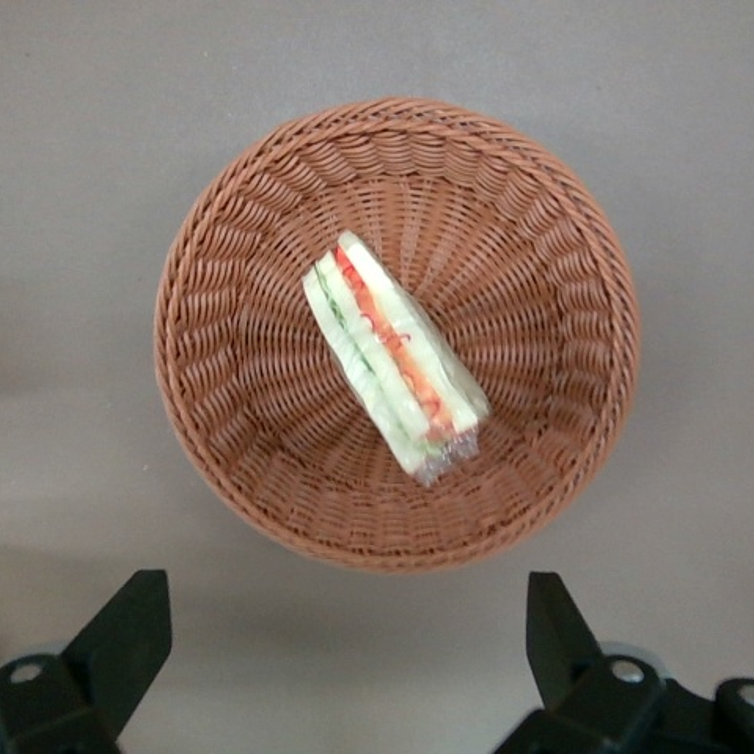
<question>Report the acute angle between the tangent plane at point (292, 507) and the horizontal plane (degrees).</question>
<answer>58</answer>
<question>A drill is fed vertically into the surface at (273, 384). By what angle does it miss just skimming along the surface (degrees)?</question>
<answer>85</answer>
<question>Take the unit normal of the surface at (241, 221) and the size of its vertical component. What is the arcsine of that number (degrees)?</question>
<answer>26</answer>
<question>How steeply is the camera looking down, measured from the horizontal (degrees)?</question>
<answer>74</answer>
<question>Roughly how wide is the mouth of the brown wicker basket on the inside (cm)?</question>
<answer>27.2</answer>
